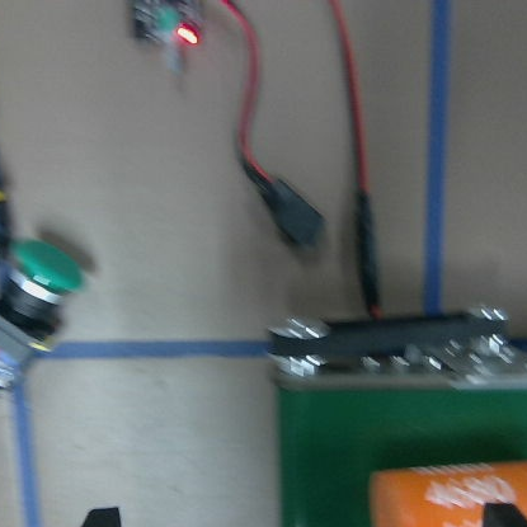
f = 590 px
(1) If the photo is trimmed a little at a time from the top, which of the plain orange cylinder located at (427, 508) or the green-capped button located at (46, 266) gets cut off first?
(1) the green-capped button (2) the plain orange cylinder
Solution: 1
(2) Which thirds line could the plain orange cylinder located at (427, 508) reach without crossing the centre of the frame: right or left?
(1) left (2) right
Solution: 2
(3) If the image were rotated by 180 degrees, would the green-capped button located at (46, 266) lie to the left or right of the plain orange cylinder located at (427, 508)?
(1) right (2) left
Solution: 1
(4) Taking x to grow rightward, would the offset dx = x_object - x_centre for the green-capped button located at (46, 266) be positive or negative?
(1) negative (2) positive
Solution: 1
